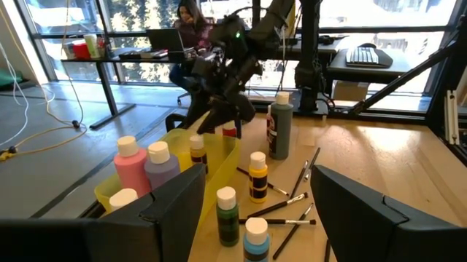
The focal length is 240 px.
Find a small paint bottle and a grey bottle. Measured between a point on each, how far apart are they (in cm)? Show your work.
Small paint bottle: pixel (228, 207), depth ≈ 33.6 cm
Grey bottle: pixel (281, 108), depth ≈ 51.8 cm
Offset in the image plane ≈ 19.5 cm
Depth offset = 51.8 - 33.6 = 18.2 cm
Total distance = √(offset in the image plane² + depth offset²) = √(19.5² + 18.2²) = 26.7 cm
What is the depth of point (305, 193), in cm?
46.7
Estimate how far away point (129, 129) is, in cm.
263.2
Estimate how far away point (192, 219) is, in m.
0.09
